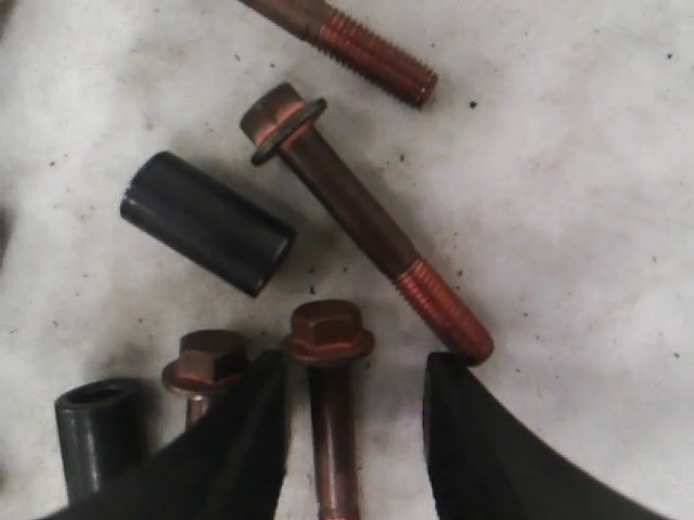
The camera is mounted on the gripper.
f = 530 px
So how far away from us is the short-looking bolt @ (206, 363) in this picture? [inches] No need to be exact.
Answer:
Approximately 4 inches
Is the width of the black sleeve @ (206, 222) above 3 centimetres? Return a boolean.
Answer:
False
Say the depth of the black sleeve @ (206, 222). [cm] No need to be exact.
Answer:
Approximately 11 centimetres
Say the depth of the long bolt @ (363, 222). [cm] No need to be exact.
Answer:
Approximately 12 centimetres
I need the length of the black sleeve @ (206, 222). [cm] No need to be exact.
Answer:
Approximately 4 centimetres
